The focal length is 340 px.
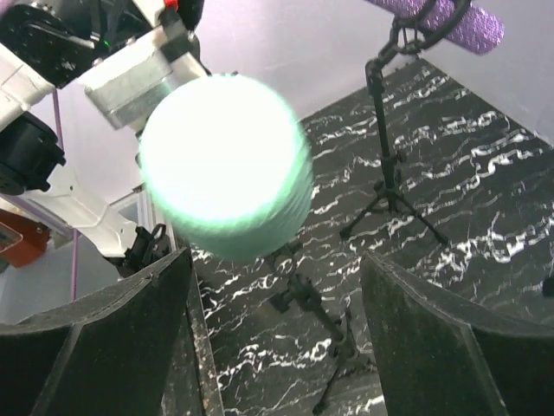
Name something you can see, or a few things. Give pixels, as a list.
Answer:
- tripod (302, 299)

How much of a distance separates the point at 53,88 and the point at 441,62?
80.8 cm

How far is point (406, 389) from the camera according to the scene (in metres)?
0.10

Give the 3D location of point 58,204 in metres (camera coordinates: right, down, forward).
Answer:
(-0.320, -0.009, 0.491)

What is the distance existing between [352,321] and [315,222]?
0.21 m

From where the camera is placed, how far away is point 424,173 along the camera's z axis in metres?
0.66

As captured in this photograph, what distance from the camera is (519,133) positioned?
636mm

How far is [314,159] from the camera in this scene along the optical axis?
0.78 m

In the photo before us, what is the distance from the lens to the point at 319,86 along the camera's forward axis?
88.4 centimetres

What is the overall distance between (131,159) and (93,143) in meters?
0.10

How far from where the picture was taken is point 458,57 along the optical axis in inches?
28.85

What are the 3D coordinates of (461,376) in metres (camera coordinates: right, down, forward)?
(0.036, 0.033, 0.066)

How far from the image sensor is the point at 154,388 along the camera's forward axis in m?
0.11

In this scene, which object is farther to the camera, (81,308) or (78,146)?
(78,146)

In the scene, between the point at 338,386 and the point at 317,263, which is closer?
the point at 338,386

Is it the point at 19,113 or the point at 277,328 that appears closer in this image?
the point at 19,113

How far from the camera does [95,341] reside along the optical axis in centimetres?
7.2

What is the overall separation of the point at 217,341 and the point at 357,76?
736 mm
